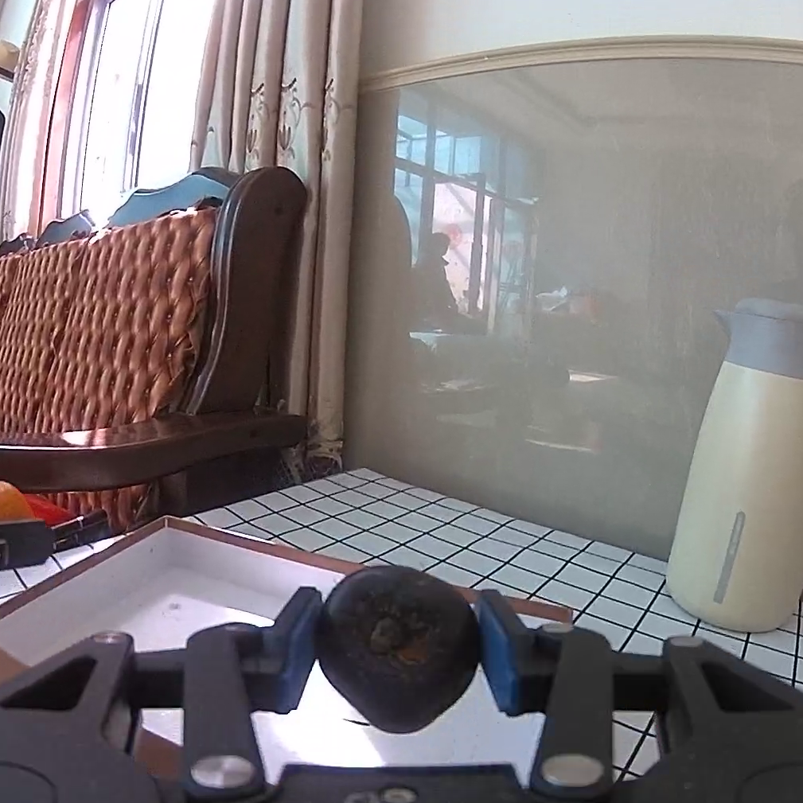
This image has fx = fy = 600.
Q1. how wide would u say the dark wrinkled fruit is
A1. 3.7 cm

Q2. What distance separates the dark wrinkled fruit from the camera?
A2. 12.1 cm

